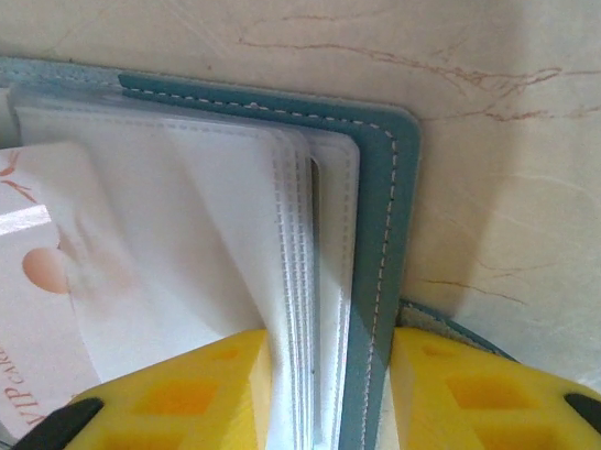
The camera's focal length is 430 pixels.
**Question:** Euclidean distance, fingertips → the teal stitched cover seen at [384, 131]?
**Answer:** 2 inches

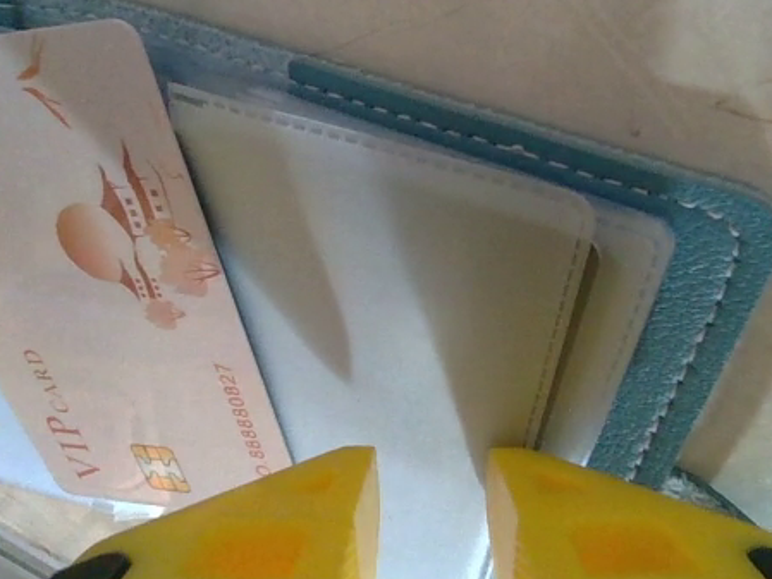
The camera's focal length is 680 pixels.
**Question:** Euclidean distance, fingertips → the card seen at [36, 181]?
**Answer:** 3 inches

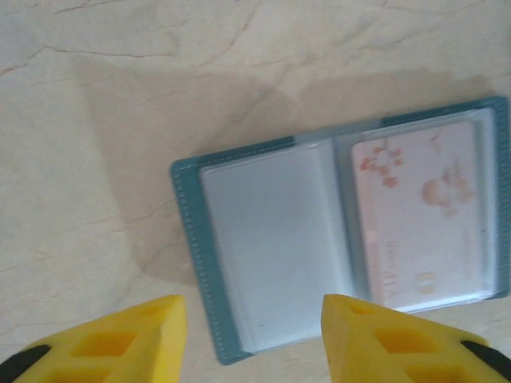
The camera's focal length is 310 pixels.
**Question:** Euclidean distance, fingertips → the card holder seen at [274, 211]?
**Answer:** 2 inches

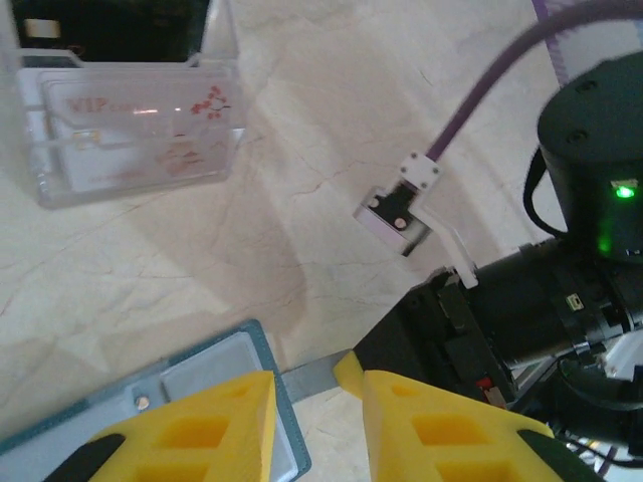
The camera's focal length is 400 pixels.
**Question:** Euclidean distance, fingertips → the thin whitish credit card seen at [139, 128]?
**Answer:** 7 inches

